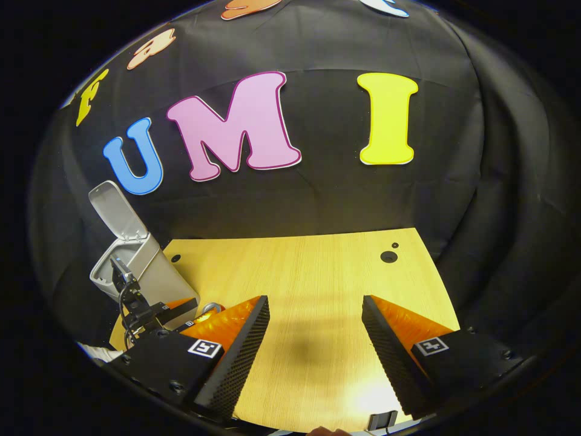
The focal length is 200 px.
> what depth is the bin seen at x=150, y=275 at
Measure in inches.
Roughly 14.5 inches from the viewpoint.
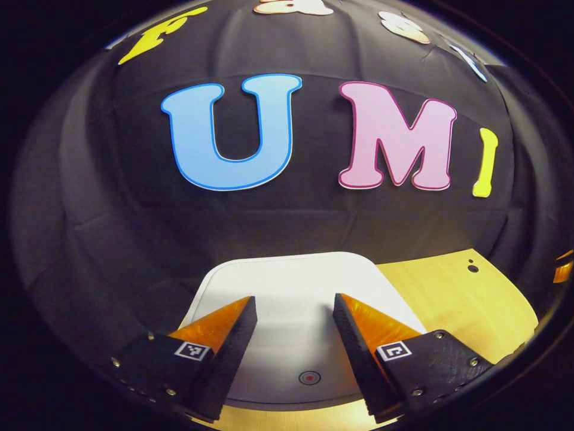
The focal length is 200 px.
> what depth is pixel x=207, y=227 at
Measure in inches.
Roughly 19.5 inches from the viewpoint.
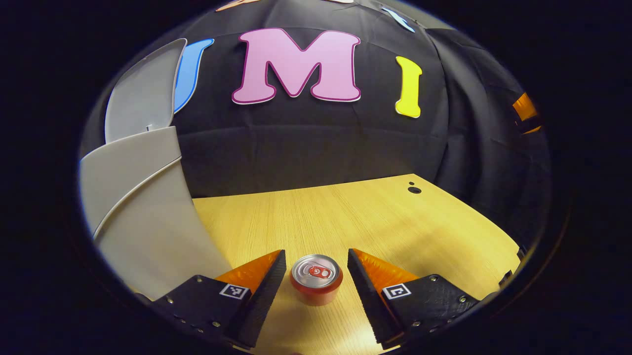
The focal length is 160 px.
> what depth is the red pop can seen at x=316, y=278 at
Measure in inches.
Roughly 5.2 inches from the viewpoint.
